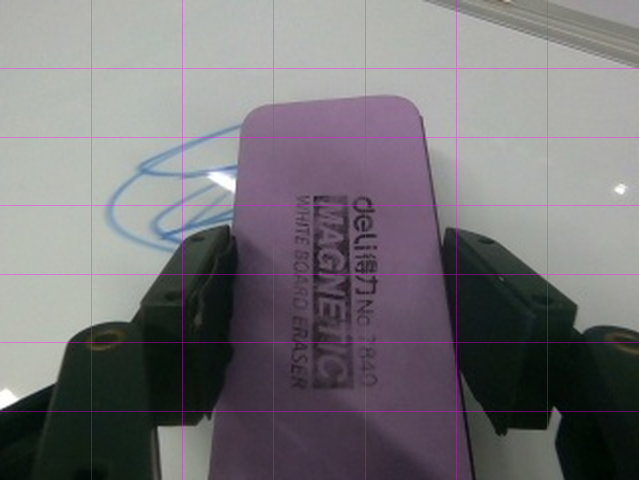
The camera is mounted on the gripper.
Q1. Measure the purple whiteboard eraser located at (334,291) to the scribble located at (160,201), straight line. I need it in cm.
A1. 8.7 cm or so.

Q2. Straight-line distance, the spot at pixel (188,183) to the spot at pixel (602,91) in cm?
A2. Around 14.9 cm, point to point.

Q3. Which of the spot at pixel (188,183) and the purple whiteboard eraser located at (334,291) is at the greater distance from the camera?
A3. The spot at pixel (188,183) is the farther one.

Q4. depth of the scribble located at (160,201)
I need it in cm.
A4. Looks like 14.7 cm.

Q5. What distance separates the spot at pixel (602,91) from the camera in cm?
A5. Estimated at 15.9 cm.

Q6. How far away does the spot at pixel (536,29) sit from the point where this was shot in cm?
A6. It's about 17.2 cm away.

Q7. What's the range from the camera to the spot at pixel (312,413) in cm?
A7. 7.8 cm, roughly.

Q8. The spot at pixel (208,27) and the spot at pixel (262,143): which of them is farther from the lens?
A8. The farther one is the spot at pixel (208,27).

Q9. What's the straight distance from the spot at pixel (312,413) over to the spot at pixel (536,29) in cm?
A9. Somewhere around 17.0 cm.

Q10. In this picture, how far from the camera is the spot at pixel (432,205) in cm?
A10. Roughly 9.3 cm.

